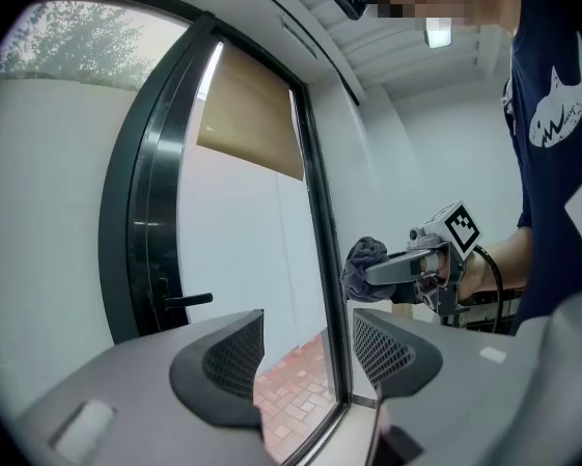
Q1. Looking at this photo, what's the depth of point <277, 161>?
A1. around 28.5 inches

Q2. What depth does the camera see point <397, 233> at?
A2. around 42.9 inches

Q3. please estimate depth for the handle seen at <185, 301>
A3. around 12.6 inches

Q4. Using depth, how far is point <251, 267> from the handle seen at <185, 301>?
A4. around 10.1 inches

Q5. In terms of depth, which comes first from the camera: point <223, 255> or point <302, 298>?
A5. point <223, 255>

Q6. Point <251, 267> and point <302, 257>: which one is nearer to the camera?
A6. point <251, 267>

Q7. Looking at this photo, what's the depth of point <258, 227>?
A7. around 23.6 inches

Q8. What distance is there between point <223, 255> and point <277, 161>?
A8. around 19.8 inches

